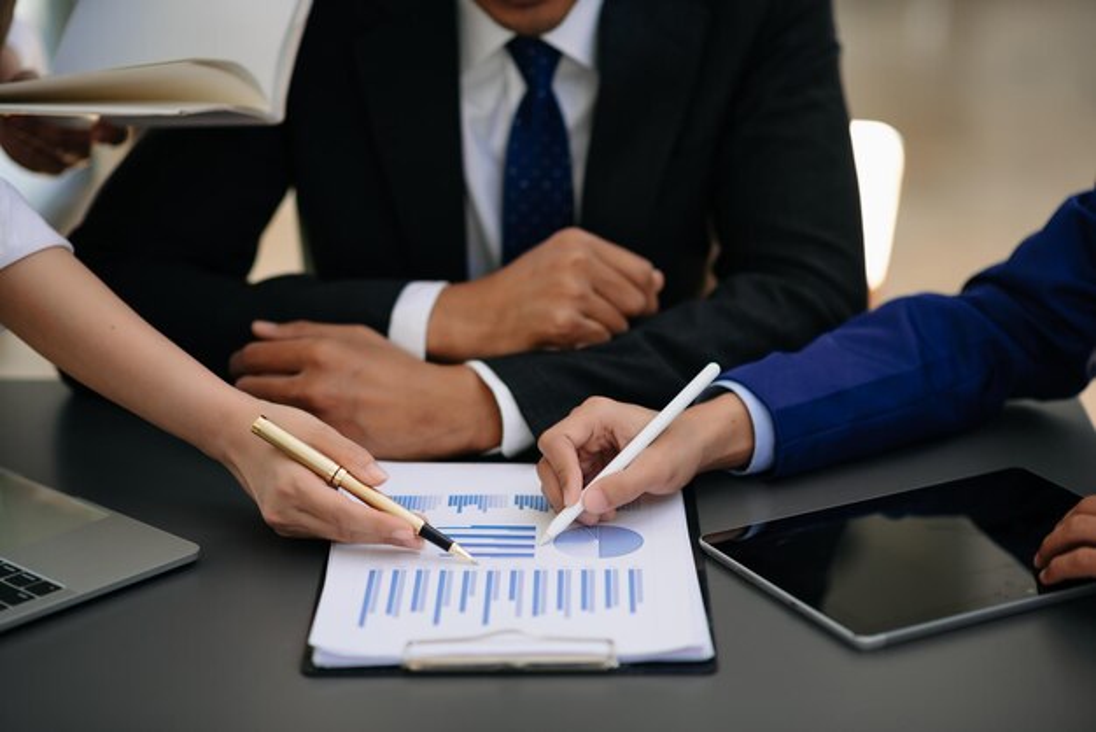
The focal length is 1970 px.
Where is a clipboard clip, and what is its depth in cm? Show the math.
Position in the image: (510, 654)
Opposite edges: (403, 654), (615, 652)
Apparent size = √((615 − 403)² + (654 − 652)²) = 212 px
True size ≈ 10.8 cm
Distance from the camera = focal length × true size / apparent size = 1970 × 10.8 / 212 = 100.4 cm
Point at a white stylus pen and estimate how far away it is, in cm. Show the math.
Position in the image: (636, 445)
Opposite edges: (541, 543), (718, 365)
Apparent size = √((718 − 541)² + (543 − 365)²) = 251 px
True size ≈ 14.8 cm
Distance from the camera = focal length × true size / apparent size = 1970 × 14.8 / 251 = 116.2 cm
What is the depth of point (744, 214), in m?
1.55
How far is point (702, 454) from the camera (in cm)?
120.7
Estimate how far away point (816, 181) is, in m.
1.52
